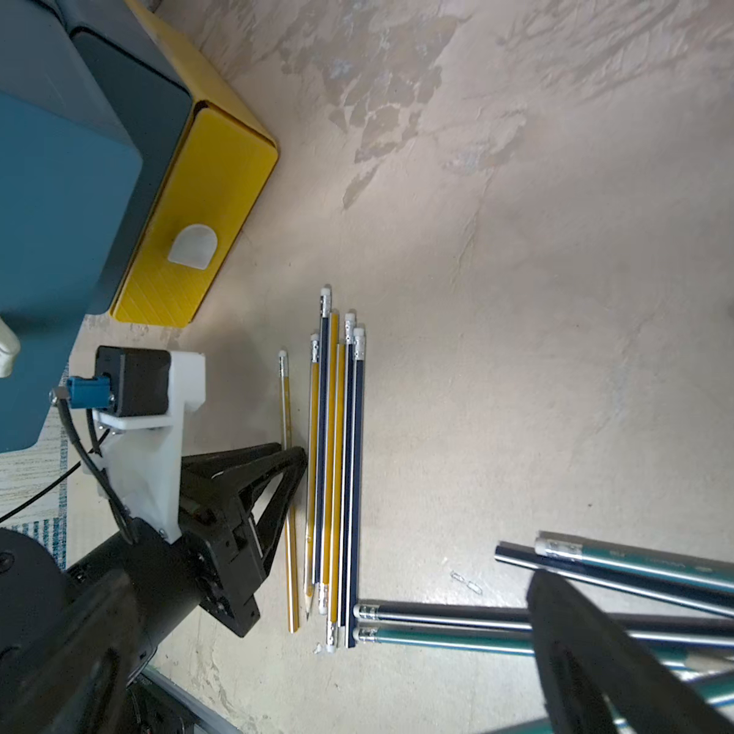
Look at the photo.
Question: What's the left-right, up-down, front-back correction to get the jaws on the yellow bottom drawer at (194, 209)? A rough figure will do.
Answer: Left: 11 centimetres; up: 4 centimetres; forward: 27 centimetres

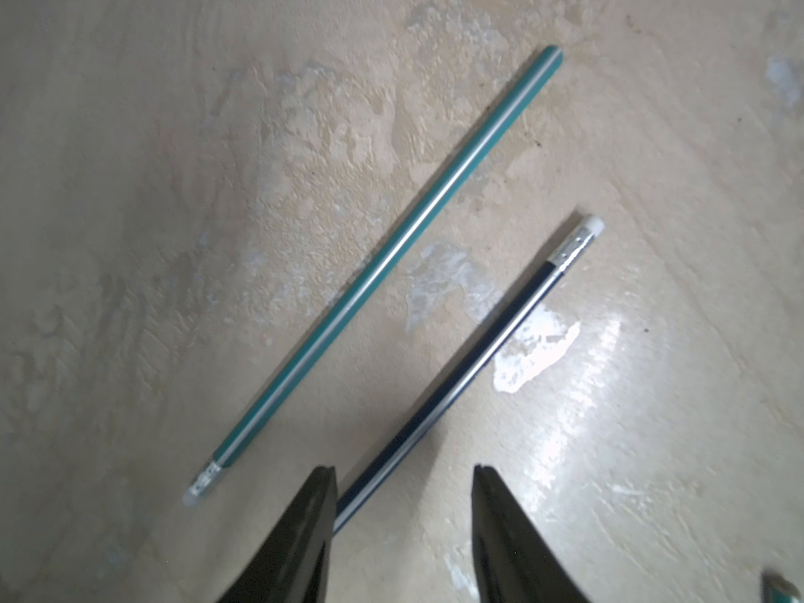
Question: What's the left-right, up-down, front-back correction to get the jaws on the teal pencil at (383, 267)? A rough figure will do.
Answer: Left: 1 centimetre; up: 5 centimetres; forward: 4 centimetres

